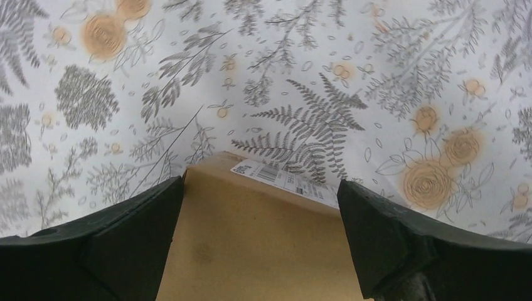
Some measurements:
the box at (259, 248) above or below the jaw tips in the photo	Below.
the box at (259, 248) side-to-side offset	Left 0.2 centimeters.
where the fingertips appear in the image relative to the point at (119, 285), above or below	Above.
